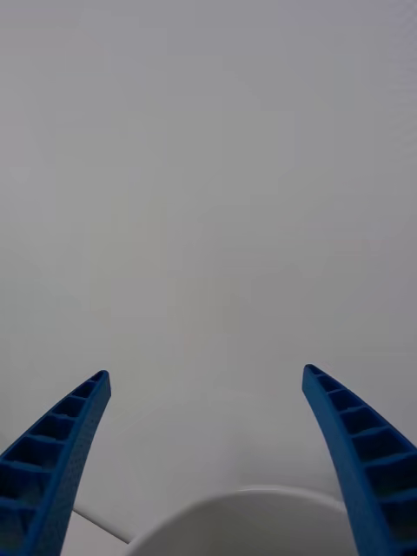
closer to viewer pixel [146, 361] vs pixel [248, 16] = pixel [248, 16]
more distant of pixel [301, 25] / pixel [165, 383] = pixel [165, 383]
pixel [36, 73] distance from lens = 0.25 m
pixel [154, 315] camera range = 0.26 m
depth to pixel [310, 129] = 0.17 m
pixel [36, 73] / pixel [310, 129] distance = 0.21 m
